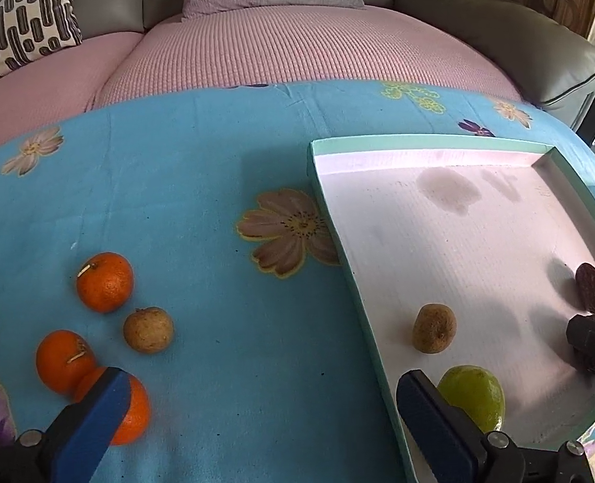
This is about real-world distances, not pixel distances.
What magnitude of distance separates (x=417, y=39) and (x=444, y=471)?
615mm

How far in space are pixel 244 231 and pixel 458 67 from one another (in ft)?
1.58

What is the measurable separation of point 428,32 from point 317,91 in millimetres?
421

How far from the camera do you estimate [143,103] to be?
29.8cm

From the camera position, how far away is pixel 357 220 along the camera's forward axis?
20.8 centimetres

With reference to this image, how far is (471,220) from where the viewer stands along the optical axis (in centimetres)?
21.8

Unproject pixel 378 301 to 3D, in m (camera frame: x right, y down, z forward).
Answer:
(0.046, 0.033, 0.175)

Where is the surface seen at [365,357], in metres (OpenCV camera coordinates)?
(0.037, 0.059, 0.156)

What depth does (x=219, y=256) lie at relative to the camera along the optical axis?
0.627 feet

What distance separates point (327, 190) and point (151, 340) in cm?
14.9

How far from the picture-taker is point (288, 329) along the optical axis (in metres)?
0.16

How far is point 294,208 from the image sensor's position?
0.22m

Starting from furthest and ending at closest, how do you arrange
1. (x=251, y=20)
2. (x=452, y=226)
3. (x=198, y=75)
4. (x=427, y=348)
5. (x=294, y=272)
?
(x=251, y=20) → (x=198, y=75) → (x=452, y=226) → (x=294, y=272) → (x=427, y=348)

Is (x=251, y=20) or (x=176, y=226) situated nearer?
(x=176, y=226)

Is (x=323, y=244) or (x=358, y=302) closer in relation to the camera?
(x=358, y=302)

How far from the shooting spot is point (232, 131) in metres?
0.27

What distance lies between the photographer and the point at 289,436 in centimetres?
13.1

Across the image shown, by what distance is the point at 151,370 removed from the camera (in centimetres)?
14.4

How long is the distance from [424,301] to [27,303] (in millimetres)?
260

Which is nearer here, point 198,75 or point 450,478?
point 450,478

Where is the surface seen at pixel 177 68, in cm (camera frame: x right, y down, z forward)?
(-15.6, -24.4, 37.4)

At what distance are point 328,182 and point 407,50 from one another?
1.220 ft

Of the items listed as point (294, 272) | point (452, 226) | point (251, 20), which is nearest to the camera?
point (294, 272)
